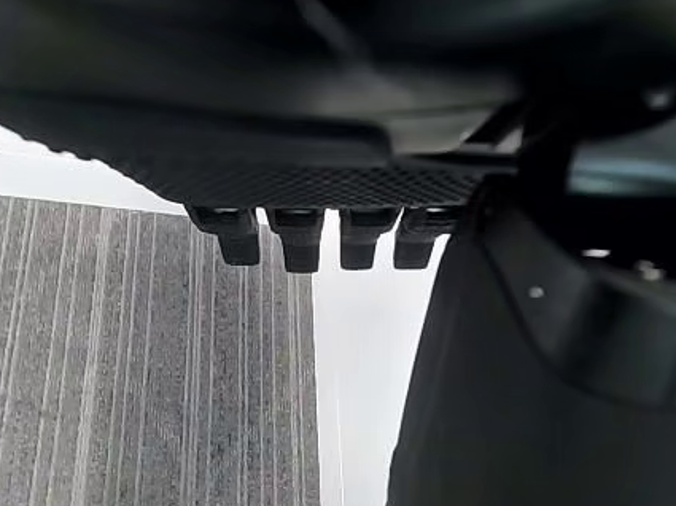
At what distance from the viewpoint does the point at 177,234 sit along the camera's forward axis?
2.243 feet

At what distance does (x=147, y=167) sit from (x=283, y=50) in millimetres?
32

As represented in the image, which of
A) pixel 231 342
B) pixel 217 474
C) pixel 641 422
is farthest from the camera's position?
pixel 231 342

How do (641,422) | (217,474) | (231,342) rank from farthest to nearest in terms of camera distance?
(231,342) → (217,474) → (641,422)

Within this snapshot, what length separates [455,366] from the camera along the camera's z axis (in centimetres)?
6.1

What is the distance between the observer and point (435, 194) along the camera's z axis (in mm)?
75

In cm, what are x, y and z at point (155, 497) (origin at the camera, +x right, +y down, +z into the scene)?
(-21.6, 28.8, 52.5)

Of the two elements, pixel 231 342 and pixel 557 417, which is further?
pixel 231 342

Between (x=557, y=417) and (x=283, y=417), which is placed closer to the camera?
(x=557, y=417)

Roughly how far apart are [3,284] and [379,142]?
0.672 metres

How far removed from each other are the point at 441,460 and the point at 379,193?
4.2cm

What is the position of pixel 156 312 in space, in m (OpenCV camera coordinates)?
(-0.241, 0.079, 0.623)

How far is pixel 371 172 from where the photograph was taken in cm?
7.0

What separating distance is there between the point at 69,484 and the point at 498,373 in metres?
0.609

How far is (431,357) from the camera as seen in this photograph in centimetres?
6.7

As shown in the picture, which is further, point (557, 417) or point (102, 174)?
point (102, 174)

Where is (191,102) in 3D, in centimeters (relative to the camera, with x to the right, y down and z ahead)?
(-1.6, -1.6, 5.5)

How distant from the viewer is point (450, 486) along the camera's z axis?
61 mm

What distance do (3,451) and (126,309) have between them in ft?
0.687

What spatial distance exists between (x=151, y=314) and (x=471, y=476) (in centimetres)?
62.3

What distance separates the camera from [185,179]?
0.078m

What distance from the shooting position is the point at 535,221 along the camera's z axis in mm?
54

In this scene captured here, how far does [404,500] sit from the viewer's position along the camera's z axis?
0.070 meters
